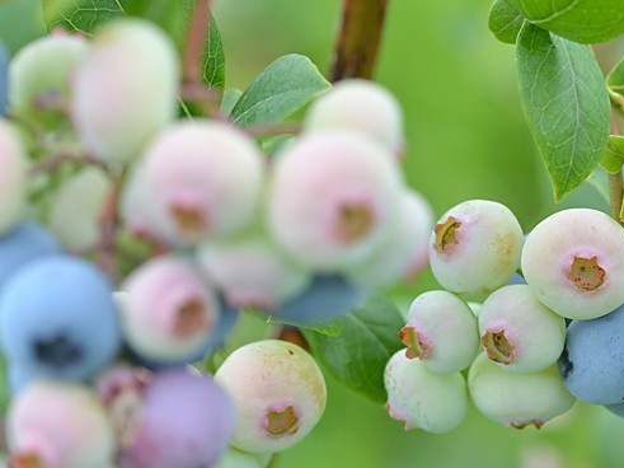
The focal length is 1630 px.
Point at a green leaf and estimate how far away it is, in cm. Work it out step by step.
Location: (563, 106)
Edge pixels: (545, 31), (581, 182)
Size in pixels = sqrt((581 - 545)^2 + (182 - 31)^2) = 155 px
Physical size: about 1.8 cm
Depth = focal length * physical size / size in pixels = 1630 * 1.8 / 155 = 18.9 cm
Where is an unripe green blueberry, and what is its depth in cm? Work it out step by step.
Location: (125, 89)
Edge pixels: (103, 159), (145, 22)
Size in pixels = sqrt((145 - 103)^2 + (159 - 22)^2) = 143 px
Physical size: about 1.2 cm
Depth = focal length * physical size / size in pixels = 1630 * 1.2 / 143 = 13.7 cm
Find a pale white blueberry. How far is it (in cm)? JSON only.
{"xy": [580, 263], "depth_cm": 18.3}
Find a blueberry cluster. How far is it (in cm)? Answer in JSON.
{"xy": [622, 354], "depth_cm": 18.7}
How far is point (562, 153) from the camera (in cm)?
18.6
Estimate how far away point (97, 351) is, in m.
0.139
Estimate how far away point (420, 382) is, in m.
0.201
